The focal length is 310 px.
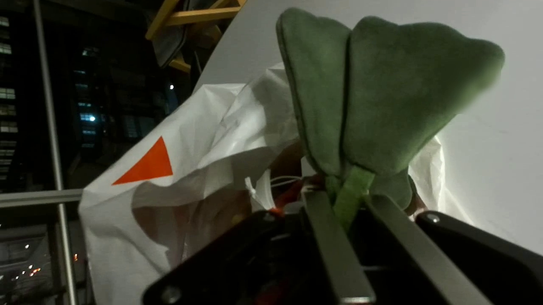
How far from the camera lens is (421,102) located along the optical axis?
0.397ft

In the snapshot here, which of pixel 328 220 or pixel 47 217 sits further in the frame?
pixel 47 217

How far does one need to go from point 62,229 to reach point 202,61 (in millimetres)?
1284

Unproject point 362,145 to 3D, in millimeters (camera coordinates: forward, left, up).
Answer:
(127, -36, 3)

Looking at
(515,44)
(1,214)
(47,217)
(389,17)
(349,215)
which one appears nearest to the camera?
(349,215)

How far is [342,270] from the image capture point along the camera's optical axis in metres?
0.083

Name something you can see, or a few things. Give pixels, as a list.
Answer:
- plastic bag (203,148)
- green cloth leaves (384,93)

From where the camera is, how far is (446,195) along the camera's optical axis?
8.20 inches

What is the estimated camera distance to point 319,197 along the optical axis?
0.131m

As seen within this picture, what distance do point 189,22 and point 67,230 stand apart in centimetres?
117.2

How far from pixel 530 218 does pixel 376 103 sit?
0.434 ft

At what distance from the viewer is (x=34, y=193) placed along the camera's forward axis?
1.276 metres

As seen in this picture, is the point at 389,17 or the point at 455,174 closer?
the point at 455,174

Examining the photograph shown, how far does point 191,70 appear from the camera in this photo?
2.005 m

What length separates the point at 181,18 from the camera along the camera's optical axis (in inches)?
60.40

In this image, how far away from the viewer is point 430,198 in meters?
0.206

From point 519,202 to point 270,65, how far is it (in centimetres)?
24.1

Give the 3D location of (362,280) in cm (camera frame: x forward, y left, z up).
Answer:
(7.7, -2.2, -3.1)
